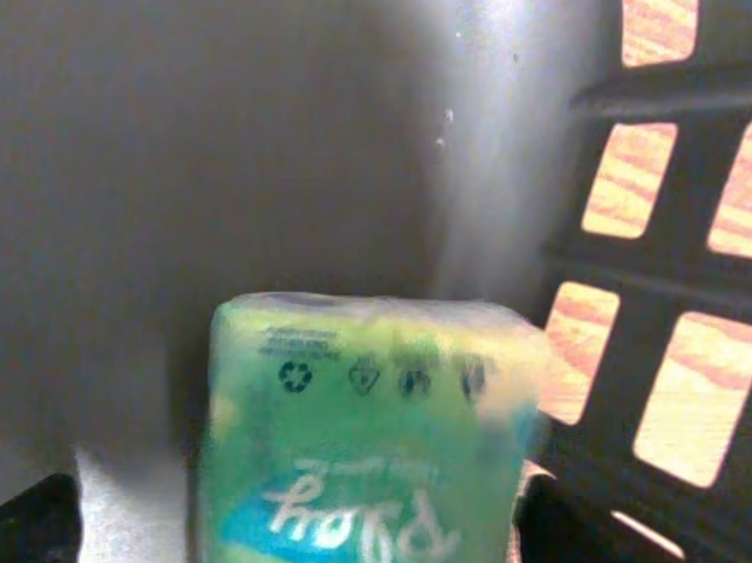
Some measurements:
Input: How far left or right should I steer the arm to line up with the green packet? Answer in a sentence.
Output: Measured left/right from the fingertips, the green packet sits 0.005 m to the right.
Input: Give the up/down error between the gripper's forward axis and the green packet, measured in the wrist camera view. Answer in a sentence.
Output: From the hand camera's perspective, the green packet is offset from the gripper centerline by 0.034 m up.
